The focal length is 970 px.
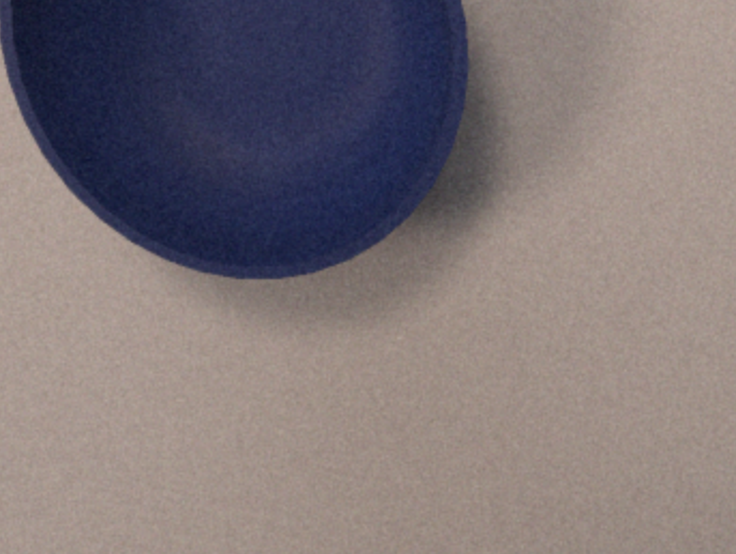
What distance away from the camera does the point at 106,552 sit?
297mm

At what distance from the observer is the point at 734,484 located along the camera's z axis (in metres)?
0.238

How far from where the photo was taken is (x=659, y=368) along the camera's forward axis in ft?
0.760

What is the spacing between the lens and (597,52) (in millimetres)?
207

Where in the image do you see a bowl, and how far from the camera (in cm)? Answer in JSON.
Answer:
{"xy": [232, 31], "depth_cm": 22.2}

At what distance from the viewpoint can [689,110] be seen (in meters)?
0.207

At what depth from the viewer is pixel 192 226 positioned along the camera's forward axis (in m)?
0.223

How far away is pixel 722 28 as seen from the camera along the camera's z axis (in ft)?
0.651

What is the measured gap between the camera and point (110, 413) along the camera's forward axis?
277mm

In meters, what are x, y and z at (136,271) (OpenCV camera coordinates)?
(-0.059, -0.002, 0.258)
